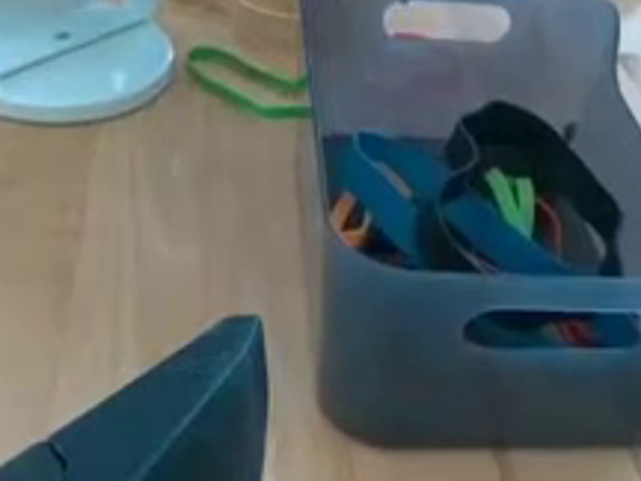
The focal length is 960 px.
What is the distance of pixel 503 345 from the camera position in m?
0.292

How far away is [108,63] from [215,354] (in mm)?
389

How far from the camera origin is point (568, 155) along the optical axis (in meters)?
0.396

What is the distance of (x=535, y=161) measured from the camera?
40.8 cm

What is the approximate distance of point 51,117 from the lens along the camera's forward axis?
43.3 centimetres

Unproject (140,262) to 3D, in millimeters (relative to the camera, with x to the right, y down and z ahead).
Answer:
(-68, 8, 374)

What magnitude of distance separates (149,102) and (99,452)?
1.303 feet

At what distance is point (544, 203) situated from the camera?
0.397m

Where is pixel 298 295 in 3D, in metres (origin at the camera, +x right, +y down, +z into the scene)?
(-0.008, 0.020, 0.370)

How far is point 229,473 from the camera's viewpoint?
0.298 ft

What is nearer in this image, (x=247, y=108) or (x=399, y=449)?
(x=399, y=449)

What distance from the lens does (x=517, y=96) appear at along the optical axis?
0.436 metres

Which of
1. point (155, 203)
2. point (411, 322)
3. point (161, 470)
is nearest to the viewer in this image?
point (161, 470)

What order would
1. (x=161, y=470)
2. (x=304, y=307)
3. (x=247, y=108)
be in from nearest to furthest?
1. (x=161, y=470)
2. (x=304, y=307)
3. (x=247, y=108)

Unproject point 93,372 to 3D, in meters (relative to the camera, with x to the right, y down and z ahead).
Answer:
(-0.075, 0.044, 0.331)

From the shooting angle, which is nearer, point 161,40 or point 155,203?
point 155,203

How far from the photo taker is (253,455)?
0.100 metres

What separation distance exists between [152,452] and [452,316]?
0.204 meters

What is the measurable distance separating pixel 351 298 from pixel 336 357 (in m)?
0.031

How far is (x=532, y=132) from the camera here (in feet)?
1.367

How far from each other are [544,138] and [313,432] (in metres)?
0.171

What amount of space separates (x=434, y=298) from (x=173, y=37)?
0.292 meters

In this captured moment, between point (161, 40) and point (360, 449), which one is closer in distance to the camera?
point (360, 449)
